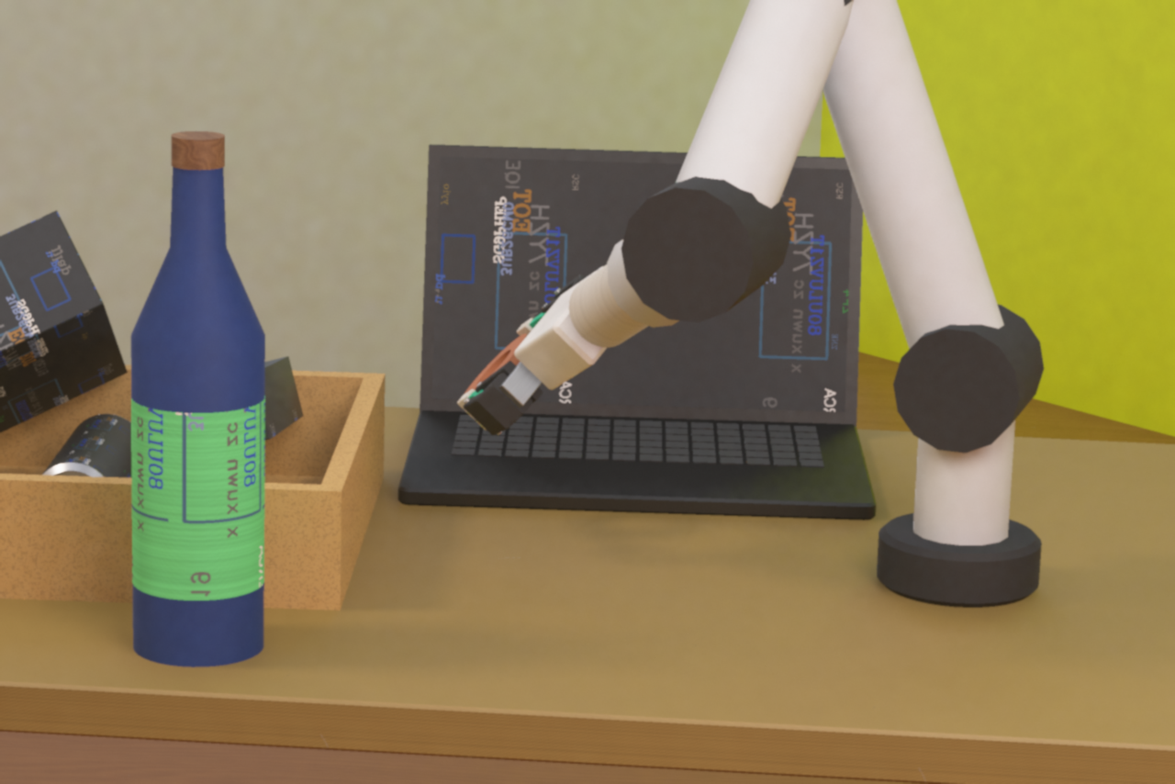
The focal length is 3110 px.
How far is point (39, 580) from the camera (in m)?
1.885
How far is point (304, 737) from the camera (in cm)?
173.5
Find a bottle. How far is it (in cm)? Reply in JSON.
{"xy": [197, 436], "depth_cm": 174.3}
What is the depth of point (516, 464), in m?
2.173
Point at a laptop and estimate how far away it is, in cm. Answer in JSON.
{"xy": [654, 394], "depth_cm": 231.2}
